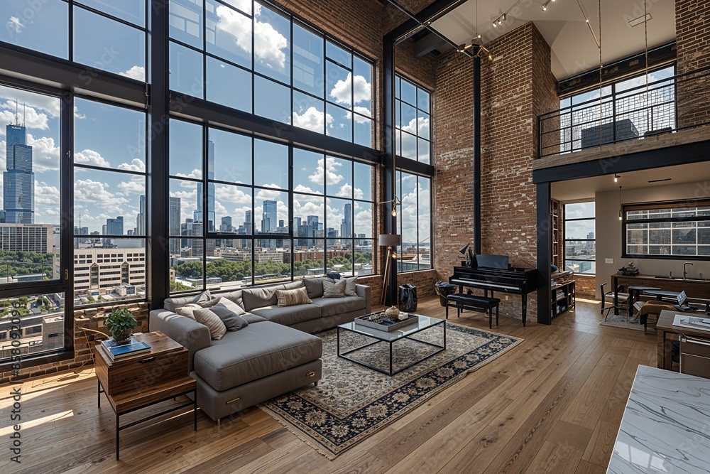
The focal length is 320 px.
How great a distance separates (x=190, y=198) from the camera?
466cm

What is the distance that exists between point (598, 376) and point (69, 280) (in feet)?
20.1

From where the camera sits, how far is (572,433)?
2529 mm

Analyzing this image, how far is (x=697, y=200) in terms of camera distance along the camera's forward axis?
249 inches

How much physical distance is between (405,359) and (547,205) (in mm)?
4087

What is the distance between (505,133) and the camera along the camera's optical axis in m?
6.71

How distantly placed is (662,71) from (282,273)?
9063mm

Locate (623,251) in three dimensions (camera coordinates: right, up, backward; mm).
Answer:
(6089, -339, -7316)

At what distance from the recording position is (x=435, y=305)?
7.22 metres

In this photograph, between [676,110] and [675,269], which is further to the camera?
[675,269]

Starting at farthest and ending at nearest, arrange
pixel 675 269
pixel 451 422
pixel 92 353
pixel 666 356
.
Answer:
pixel 675 269
pixel 92 353
pixel 666 356
pixel 451 422

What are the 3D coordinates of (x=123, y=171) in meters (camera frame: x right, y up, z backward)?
(-2.99, 0.85, -4.17)

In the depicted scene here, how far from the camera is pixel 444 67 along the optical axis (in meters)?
8.18

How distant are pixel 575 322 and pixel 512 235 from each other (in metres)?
1.91

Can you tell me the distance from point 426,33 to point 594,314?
7.16 m

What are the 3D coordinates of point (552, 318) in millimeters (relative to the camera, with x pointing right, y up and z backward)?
(3706, -1536, -6059)

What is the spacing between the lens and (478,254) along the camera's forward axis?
668cm

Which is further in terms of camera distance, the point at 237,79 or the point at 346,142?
the point at 346,142

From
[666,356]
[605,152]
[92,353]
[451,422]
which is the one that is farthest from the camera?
[605,152]

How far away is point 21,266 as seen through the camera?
3.47m

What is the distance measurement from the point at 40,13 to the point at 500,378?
6479 millimetres

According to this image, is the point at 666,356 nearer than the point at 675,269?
Yes

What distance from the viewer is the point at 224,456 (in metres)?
2.27
